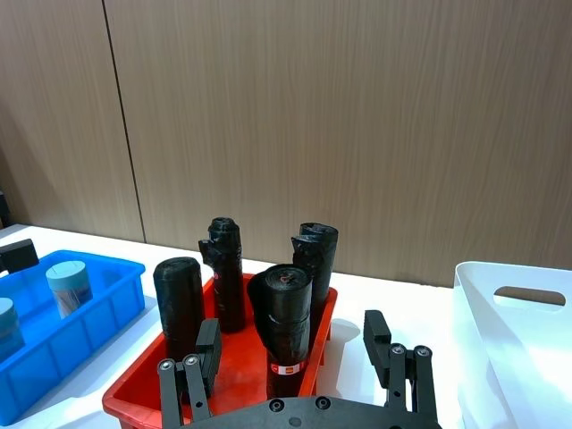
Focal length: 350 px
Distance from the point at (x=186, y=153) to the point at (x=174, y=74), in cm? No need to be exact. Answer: 14 centimeters
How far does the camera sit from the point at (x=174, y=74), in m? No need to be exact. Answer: 0.61 meters
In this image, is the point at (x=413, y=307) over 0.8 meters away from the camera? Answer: no
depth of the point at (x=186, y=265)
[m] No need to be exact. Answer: 0.34 meters
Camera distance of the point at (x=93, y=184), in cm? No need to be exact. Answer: 75 centimeters
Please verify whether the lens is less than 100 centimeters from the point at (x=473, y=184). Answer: yes
